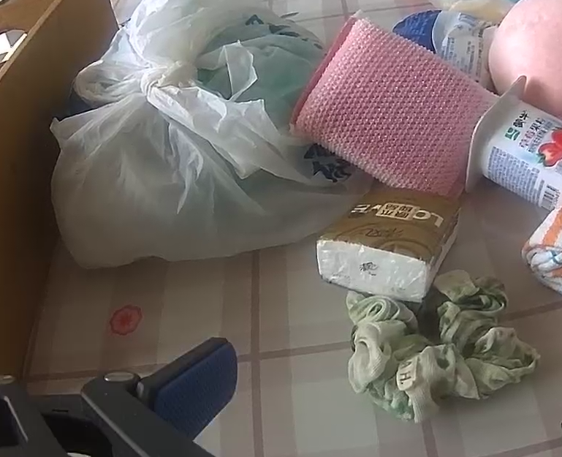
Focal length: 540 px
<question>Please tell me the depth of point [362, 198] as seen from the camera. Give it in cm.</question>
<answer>It's roughly 30.3 centimeters from the lens.</answer>
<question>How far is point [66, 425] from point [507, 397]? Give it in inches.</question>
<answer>Looks like 8.2 inches.</answer>
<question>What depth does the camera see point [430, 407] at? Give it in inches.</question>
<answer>That's 8.6 inches.</answer>
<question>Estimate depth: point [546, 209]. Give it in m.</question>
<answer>0.283 meters or so.</answer>
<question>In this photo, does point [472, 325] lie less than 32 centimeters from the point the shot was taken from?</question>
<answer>Yes.</answer>
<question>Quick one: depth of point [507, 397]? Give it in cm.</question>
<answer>23.1 centimeters from the camera.</answer>
